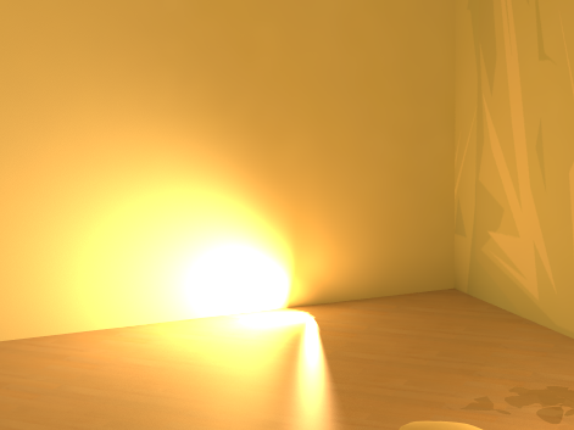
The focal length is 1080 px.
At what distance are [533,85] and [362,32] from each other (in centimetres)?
85

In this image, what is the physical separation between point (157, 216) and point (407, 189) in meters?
1.24

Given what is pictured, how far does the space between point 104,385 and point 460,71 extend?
7.62 ft

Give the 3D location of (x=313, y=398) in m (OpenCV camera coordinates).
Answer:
(0.10, 0.66, 3.83)

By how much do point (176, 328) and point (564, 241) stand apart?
5.60 feet

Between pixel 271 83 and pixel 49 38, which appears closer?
pixel 49 38

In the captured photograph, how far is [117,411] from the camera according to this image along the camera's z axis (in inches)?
147

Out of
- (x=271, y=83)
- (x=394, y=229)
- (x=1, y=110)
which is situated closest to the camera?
(x=1, y=110)

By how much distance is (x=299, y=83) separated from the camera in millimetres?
4987

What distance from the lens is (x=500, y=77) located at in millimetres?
4887

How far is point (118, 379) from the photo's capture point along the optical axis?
410 cm

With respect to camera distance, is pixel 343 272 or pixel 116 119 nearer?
pixel 116 119

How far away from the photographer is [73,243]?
4725mm

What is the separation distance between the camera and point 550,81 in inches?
178

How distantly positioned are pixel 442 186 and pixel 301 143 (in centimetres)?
77

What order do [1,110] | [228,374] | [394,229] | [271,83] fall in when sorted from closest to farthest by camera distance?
[228,374] < [1,110] < [271,83] < [394,229]

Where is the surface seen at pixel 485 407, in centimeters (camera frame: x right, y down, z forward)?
(68, 66, 371)

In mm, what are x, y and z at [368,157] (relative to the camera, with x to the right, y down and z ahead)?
(382, -267, 5159)

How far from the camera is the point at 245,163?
495 centimetres

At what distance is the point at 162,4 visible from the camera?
4715 millimetres

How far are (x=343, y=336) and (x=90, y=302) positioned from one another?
114 cm

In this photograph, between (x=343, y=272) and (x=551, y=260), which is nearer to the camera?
(x=551, y=260)

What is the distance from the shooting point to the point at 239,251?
5004 millimetres
